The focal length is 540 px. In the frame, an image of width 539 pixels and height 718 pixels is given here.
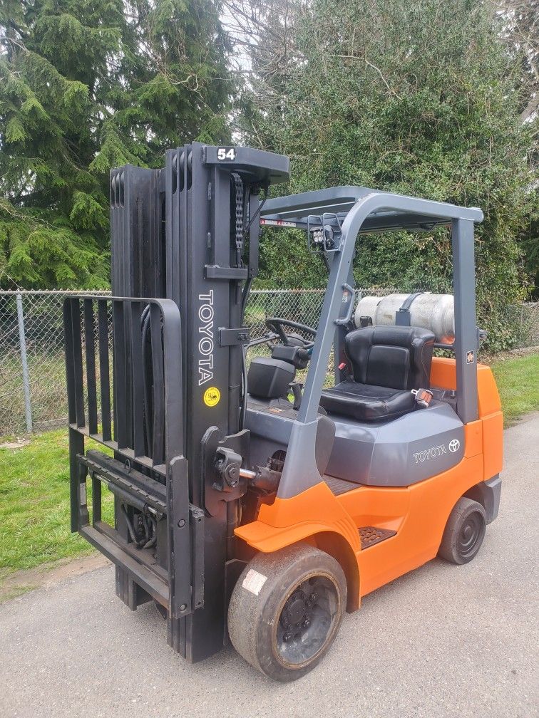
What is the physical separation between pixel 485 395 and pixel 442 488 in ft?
2.67

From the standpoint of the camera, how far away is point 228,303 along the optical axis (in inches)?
101

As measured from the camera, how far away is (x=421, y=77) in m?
10.1

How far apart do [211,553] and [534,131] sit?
11988 mm

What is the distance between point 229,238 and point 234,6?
13.6 m

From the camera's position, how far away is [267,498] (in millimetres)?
2719

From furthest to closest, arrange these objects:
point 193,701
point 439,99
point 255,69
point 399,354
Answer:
point 255,69 → point 439,99 → point 399,354 → point 193,701

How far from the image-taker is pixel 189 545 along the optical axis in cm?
235

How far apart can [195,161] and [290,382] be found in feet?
4.38

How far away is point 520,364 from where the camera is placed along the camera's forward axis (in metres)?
11.4

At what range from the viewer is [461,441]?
3623 millimetres

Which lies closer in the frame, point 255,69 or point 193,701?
point 193,701

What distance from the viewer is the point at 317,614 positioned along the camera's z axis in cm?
278

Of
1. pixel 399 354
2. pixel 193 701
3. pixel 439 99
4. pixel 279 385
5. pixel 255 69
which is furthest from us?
pixel 255 69

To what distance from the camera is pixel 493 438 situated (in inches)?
155

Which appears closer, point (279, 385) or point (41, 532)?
point (279, 385)

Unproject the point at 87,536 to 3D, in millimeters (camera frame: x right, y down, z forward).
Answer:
(-1017, 989, 2990)

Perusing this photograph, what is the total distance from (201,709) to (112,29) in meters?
11.2

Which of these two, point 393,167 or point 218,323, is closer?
point 218,323

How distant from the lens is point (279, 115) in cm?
1281

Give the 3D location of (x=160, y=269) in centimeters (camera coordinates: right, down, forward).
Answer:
(-55, -45, 269)

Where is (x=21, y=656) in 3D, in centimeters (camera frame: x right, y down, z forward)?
(-131, 158, 284)

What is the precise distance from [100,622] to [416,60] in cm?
1061
